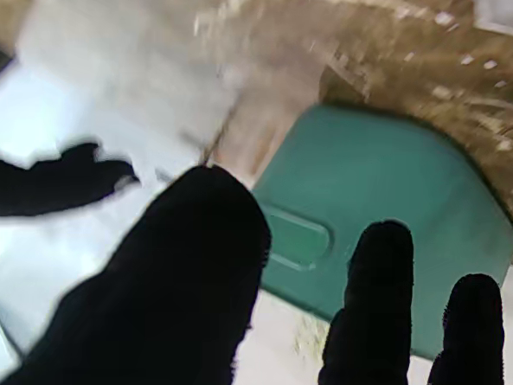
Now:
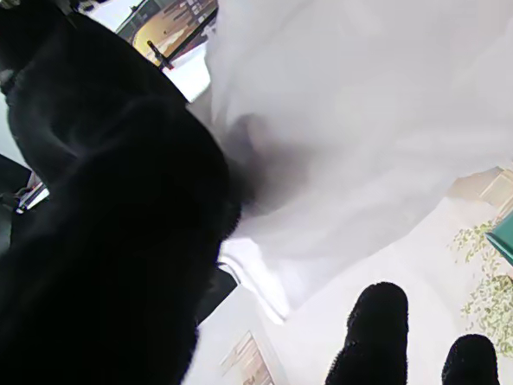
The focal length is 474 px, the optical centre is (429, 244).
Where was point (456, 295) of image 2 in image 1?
[286, 334]
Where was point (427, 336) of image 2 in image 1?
out of view
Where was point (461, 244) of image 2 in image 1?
hidden
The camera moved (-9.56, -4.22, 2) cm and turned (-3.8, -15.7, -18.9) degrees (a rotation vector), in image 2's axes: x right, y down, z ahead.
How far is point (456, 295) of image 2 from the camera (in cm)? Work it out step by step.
Same point in image 1: (286, 334)
Lens distortion: small
With the camera's turn undone = (286, 334) rotated by (3.8, 15.7, 18.9) degrees = (403, 271)
Disparity in x = 403 − 456 = -53 px
Pixels from centre = 403 − 429 = -26 px
Depth = (focal length × move right − pixels from centre × move ahead) / disparity = (474 × (-9.56) − (-26) × 2) / (-53) = (-4531.44 − (-52)) / (-53) = -4479.44 / (-53) = 84.5 cm
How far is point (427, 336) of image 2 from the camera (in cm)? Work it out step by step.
Same point in image 1: out of view, so can't triangulate
Depth by eye ≈ 84.8 cm
